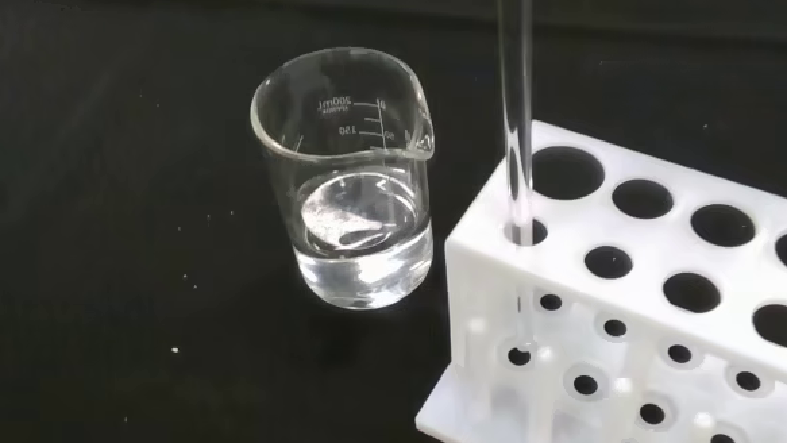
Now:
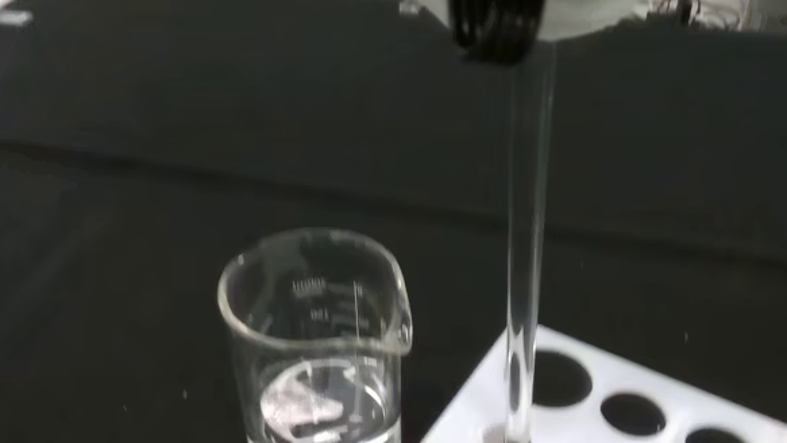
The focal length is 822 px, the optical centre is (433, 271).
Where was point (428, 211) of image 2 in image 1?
[444, 19]
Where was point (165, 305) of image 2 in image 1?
[200, 132]
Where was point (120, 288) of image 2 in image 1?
[156, 118]
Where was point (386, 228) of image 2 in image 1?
[404, 40]
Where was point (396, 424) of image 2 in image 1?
[427, 227]
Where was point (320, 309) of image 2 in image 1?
[347, 127]
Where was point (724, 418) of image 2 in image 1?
[727, 196]
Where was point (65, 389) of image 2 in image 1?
[121, 216]
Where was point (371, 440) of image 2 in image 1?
[406, 242]
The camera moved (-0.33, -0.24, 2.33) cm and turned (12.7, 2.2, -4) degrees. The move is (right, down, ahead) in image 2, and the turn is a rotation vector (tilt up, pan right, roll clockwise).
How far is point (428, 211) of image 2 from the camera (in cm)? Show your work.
Match in image 1: (444, 19)
Lens distortion: small
With the camera's turn undone = (444, 19) rotated by (-12.7, -2.2, 4) degrees = (423, 209)
Shift in x = 423 − 428 = -5 px, too small to triangulate
Estimated depth ≈ 50.8 cm
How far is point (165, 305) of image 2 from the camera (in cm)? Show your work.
Match in image 1: (200, 132)
Lens distortion: small
With the camera's turn undone = (200, 132) rotated by (-12.7, -2.2, 4) degrees = (173, 298)
Shift in x = 173 − 165 = 8 px, too small to triangulate
Estimated depth ≈ 43.7 cm
